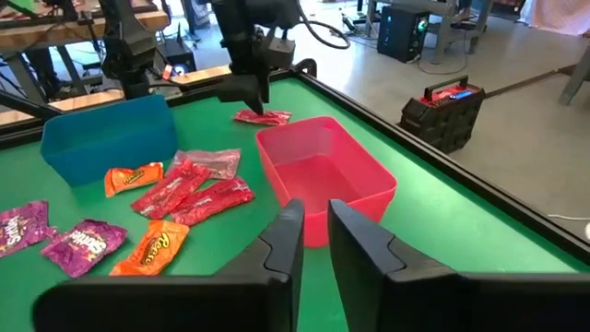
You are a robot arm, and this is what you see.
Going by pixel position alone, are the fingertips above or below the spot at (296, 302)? above
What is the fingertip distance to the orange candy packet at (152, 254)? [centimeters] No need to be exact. 29 centimeters
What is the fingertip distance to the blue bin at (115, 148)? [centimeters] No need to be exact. 43 centimeters
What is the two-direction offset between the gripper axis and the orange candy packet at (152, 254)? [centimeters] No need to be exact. 17 centimeters left, then 16 centimeters down
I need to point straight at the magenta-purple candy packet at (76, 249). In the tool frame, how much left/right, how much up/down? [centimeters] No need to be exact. 26 centimeters left, then 16 centimeters down
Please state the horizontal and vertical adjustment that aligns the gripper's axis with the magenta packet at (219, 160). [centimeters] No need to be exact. 13 centimeters left, then 11 centimeters down
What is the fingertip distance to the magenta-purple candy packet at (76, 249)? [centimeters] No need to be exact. 36 centimeters
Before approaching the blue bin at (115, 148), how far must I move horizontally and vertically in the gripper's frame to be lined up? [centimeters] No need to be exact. 27 centimeters left, then 8 centimeters down
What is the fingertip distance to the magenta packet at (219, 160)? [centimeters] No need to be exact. 39 centimeters
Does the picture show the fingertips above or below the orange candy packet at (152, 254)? above
